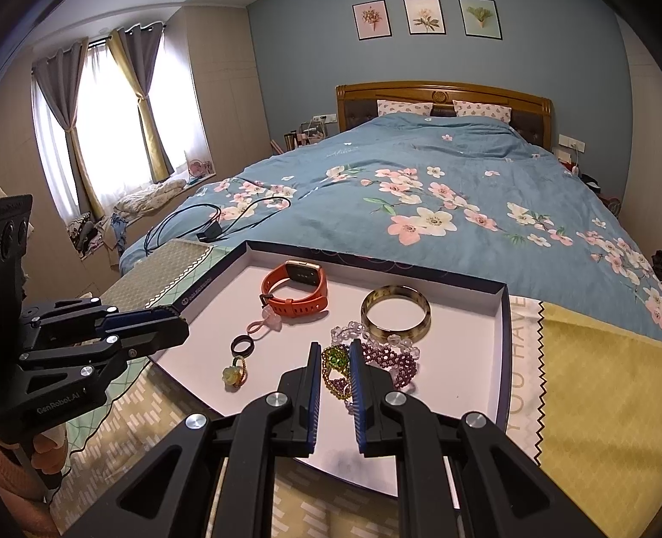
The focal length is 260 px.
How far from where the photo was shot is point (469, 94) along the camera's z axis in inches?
56.15

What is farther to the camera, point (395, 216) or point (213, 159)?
point (213, 159)

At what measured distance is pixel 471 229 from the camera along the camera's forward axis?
464 millimetres

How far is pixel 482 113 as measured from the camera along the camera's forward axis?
1.342 m

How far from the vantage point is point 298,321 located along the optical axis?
9.28 inches

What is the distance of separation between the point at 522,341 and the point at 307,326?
0.195 meters

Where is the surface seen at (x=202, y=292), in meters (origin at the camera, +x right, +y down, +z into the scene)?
(-0.143, 0.024, 0.266)

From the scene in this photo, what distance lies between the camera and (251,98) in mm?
2281

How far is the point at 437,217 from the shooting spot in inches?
19.54

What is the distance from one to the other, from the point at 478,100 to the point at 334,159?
1.428 metres

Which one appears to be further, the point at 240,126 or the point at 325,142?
the point at 240,126

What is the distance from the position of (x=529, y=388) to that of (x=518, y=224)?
529 millimetres

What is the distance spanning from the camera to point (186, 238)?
696 millimetres

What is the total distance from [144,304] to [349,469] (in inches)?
12.65

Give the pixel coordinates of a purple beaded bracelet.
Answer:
[392,362]

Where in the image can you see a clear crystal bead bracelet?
(353, 332)

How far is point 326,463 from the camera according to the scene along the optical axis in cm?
13.1

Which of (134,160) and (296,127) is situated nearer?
(134,160)

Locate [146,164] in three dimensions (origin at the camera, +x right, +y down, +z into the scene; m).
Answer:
(-1.724, -1.020, 1.877)
